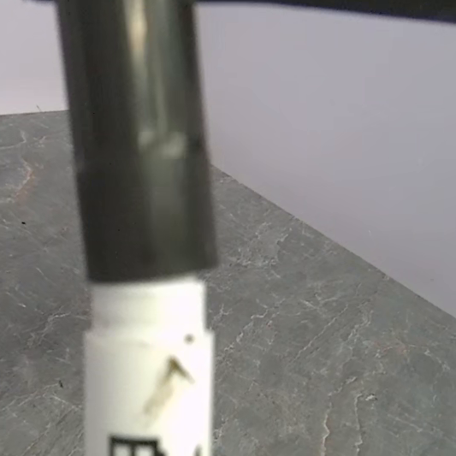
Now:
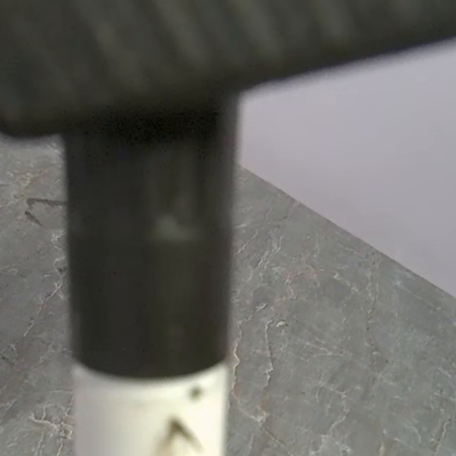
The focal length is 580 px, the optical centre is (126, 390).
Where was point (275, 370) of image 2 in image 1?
[364, 443]
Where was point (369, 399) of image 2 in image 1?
out of view
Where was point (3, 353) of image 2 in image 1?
hidden
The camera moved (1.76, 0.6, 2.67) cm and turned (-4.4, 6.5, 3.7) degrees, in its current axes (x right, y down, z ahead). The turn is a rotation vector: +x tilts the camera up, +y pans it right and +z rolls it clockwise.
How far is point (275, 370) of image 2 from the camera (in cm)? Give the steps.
Same point in image 1: (364, 443)
Lens distortion: small
With the camera's turn undone = (364, 443) rotated by (4.4, -6.5, -3.7) degrees = (291, 384)
Disparity in x = 291 - 275 = 16 px
Pixels from centre = 291 - 126 = 165 px
Depth = (focal length · move right - pixels from centre · move ahead) / disparity = (580 · 1.76 - 165 · 2.67) / 16 = (1020.8 - 440.55) / 16 = 580.25 / 16 = 36.3 cm
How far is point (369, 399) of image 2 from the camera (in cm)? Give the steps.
Same point in image 1: out of view, so can't triangulate
Estimated depth ≈ 36.2 cm
